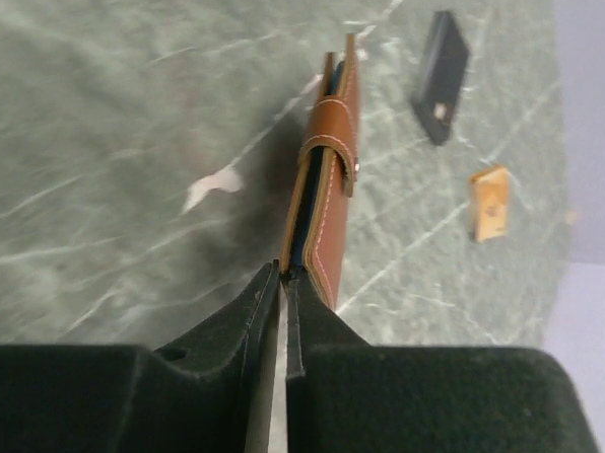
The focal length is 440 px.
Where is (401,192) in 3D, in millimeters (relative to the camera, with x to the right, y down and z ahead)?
(69, -24, 310)

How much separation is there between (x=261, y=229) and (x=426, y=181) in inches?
7.01

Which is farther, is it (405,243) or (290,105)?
(405,243)

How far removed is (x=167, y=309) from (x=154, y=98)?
0.082m

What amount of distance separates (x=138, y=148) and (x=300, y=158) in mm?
59

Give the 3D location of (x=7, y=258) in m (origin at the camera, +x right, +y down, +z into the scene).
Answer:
(-0.089, 0.010, 0.131)

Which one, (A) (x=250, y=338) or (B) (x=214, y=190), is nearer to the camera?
(A) (x=250, y=338)

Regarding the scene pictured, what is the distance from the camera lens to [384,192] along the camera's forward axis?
29.2 cm

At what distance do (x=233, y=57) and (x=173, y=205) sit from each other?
0.230ft

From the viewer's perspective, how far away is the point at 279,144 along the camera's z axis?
21.4 cm

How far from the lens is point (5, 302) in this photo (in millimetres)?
132

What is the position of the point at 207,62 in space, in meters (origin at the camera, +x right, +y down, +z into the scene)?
(-0.039, -0.067, 0.179)

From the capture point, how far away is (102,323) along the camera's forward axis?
6.09 inches

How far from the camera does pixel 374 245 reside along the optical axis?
0.288 m

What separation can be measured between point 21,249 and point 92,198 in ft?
0.088

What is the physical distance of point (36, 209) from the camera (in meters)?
0.136

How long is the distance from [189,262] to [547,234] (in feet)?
2.101

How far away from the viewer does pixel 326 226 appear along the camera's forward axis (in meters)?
0.146

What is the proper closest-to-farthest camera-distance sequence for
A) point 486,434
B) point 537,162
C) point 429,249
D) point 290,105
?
point 486,434
point 290,105
point 429,249
point 537,162

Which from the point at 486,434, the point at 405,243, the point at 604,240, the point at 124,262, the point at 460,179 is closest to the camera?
the point at 486,434

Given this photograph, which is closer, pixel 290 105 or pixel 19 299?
pixel 19 299

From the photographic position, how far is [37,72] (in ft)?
0.434

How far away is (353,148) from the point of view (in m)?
0.166
